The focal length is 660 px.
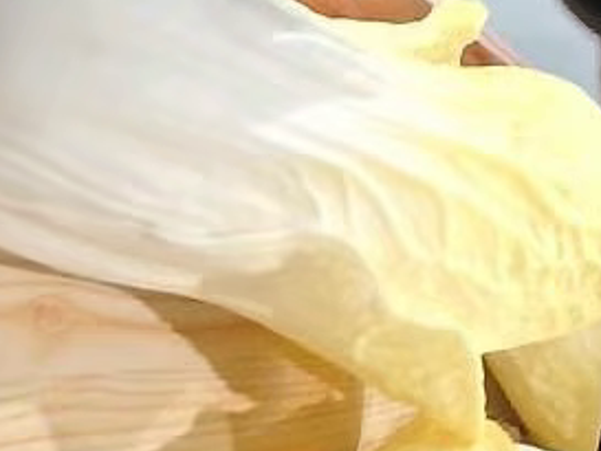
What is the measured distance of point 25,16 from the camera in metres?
0.142

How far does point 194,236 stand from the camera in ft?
0.538

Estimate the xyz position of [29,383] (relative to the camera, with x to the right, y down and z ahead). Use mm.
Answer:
(-56, 32, 162)

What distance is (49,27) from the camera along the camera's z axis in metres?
0.143

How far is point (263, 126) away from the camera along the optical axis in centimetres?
17.0

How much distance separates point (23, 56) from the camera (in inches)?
5.58

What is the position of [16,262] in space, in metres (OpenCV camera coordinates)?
(-0.060, 0.007, 0.163)

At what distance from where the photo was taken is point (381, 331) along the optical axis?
195 mm

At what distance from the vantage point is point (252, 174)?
0.169 metres

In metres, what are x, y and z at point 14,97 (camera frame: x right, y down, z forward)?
(-0.055, -0.026, 0.142)

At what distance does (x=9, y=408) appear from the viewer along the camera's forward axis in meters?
0.159

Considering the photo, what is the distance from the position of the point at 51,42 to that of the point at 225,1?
0.131ft

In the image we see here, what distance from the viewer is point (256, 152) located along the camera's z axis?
0.169m
